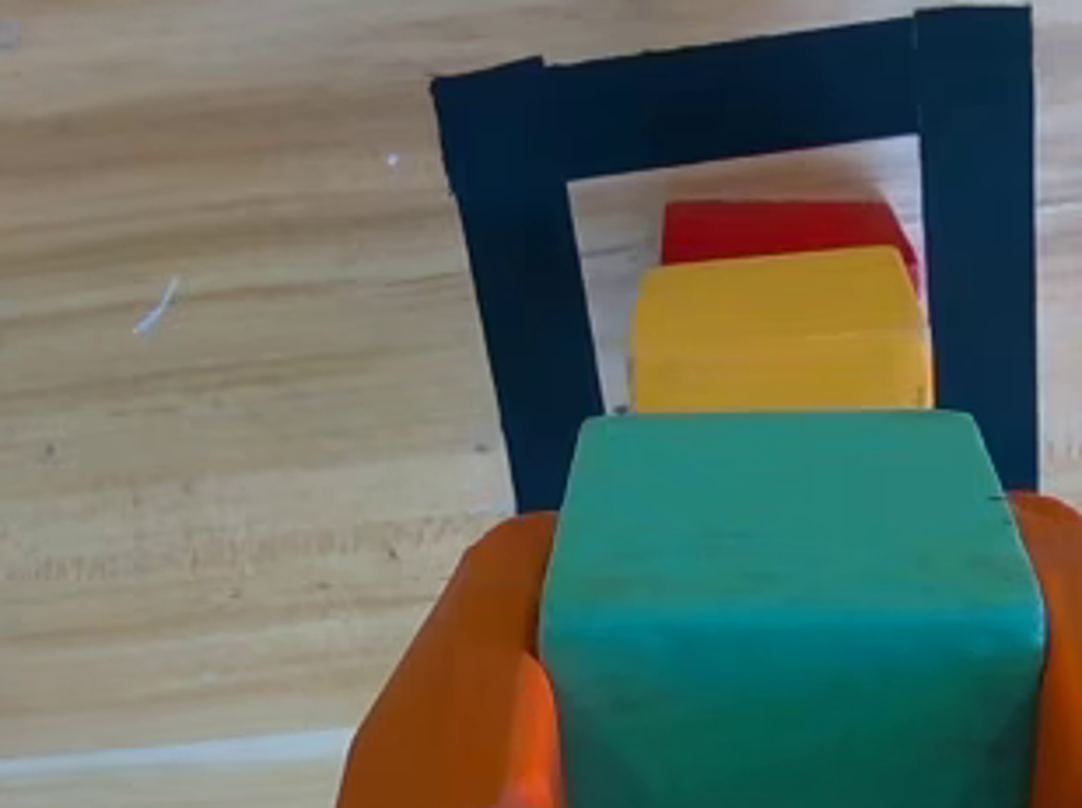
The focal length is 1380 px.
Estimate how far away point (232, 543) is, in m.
0.274
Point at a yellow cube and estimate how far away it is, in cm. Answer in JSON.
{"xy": [782, 330], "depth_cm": 17.7}
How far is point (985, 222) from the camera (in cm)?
24.6
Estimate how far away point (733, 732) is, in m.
0.112
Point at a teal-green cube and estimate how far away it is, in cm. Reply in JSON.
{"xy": [789, 627], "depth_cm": 10.8}
